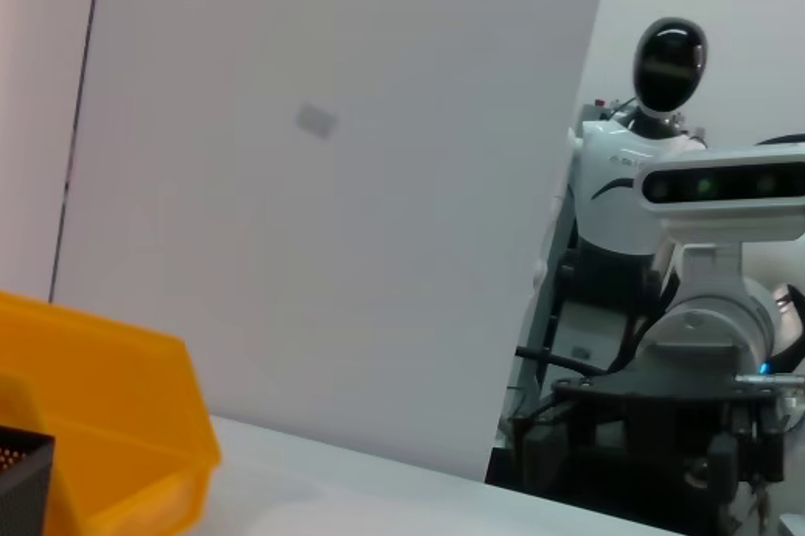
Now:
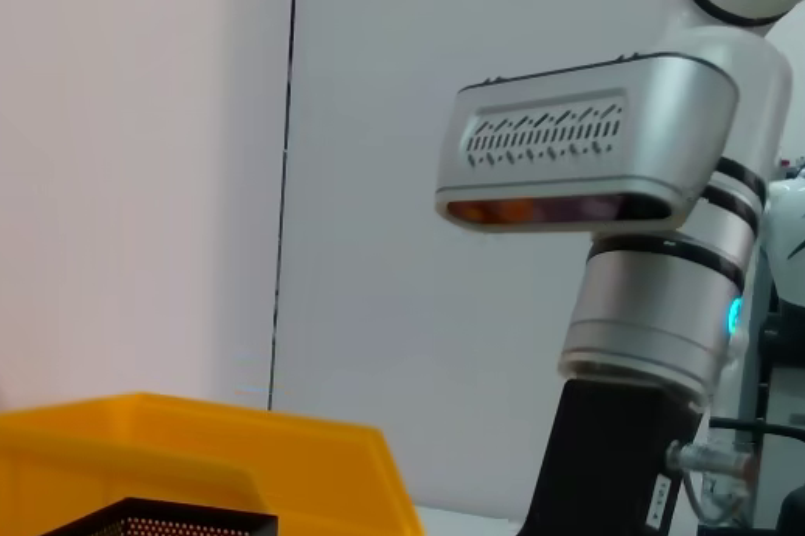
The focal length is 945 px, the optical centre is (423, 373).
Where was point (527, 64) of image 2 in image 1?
out of view
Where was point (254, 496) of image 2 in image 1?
[29, 411]
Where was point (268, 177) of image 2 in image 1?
[69, 33]
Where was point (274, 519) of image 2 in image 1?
[50, 440]
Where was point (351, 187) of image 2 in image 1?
[167, 60]
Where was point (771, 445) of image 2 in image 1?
[549, 375]
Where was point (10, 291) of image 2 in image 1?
out of view
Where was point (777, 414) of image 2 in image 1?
[562, 345]
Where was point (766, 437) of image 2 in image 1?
[549, 367]
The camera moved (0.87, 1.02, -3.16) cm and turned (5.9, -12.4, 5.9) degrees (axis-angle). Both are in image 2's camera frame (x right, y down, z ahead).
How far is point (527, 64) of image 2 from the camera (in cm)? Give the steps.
Match in image 1: out of view, so can't triangulate
Estimated depth ≈ 79.2 cm
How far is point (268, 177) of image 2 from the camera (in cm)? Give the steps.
Match in image 1: (69, 33)
Lens distortion: small
Without the rotation = (69, 33) rotated by (-5.9, 12.4, -5.9) degrees = (269, 180)
Disparity in y = 180 - 177 = 3 px, too small to triangulate
Estimated depth ≈ 84.1 cm
